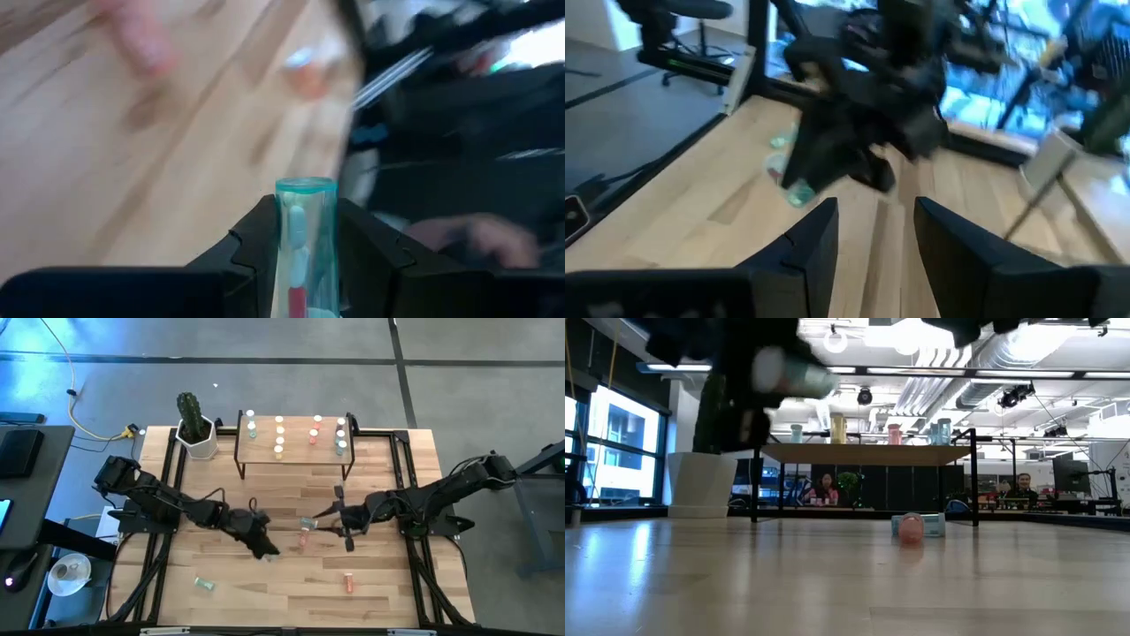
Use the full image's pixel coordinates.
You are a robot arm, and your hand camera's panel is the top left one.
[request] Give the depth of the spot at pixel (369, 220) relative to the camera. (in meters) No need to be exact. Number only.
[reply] 0.08
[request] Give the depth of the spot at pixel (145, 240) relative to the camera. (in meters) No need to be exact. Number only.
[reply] 0.18
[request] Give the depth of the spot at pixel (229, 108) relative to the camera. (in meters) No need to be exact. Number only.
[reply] 0.25
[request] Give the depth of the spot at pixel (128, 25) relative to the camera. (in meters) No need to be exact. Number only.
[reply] 0.18
